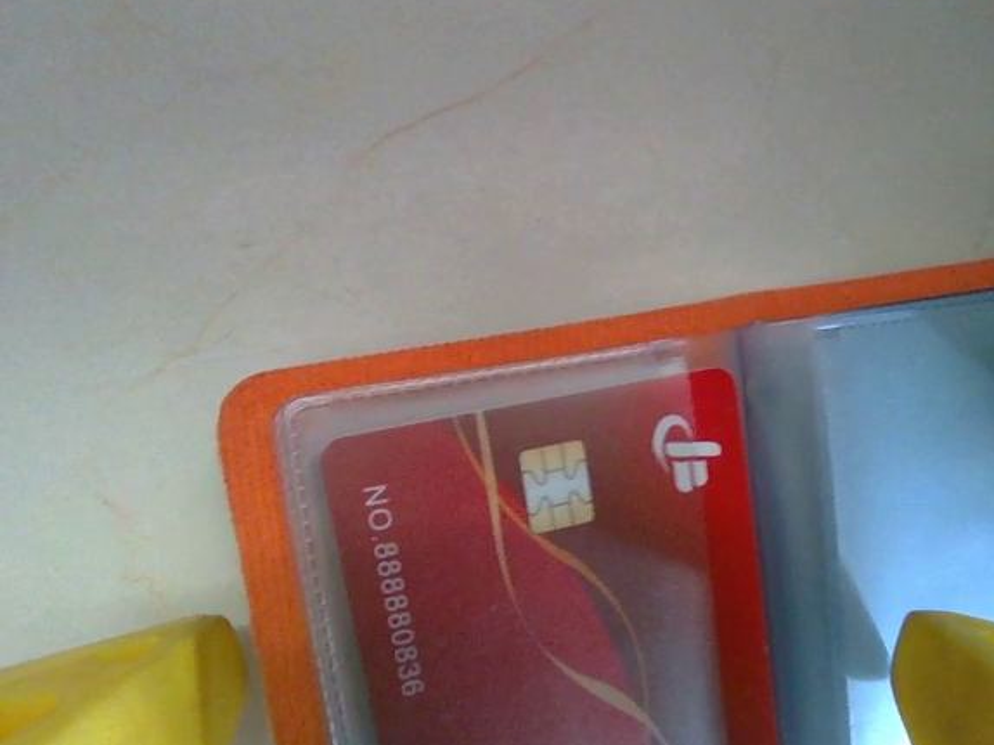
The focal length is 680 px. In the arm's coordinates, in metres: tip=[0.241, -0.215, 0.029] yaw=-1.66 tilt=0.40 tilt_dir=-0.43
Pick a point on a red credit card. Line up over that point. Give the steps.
Red credit card: pixel (572, 622)
Going straight down, the gripper lands at: (566, 649)
Gap right in the image ≈ 0.001 m
Gap up in the image ≈ 0.004 m
Image right, in the arm's axes = (cos(yaw), sin(yaw)) = (cos(-1.66), sin(-1.66)) = (-0.089, -0.996)
Image up, in the arm's axes = (-sin(yaw), cos(yaw)) = (0.996, -0.089)
Move = gap right × image right + gap up × image up = 0.001 × (-0.089, -0.996) + 0.004 × (0.996, -0.089) = (0.004, -0.001) m
New position = tip + move = (0.241, -0.215) + (0.004, -0.001) = (0.245, -0.216) m
Length of the move = √(0.004² + (-0.001)²) = 0.004 m
Lined up before the move (within 0.02 m)? 0.004 < 0.02, so yes
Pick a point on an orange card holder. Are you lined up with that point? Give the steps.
Orange card holder: pixel (260, 501)
Going straight down, the gripper lands at: (566, 649)
Gap right in the image ≈ -0.042 m
Gap up in the image ≈ 0.021 m
Image right, in the arm's axes = (cos(yaw), sin(yaw)) = (cos(-1.66), sin(-1.66)) = (-0.089, -0.996)
Image up, in the arm's axes = (-sin(yaw), cos(yaw)) = (0.996, -0.089)
Move = gap right × image right + gap up × image up = -0.042 × (-0.089, -0.996) + 0.021 × (0.996, -0.089) = (0.025, 0.040) m
New position = tip + move = (0.241, -0.215) + (0.025, 0.040) = (0.266, -0.175) m
Length of the move = √(0.025² + 0.040²) = 0.047 m
Lined up (within 0.02 m)? 0.047 ≥ 0.02, so no
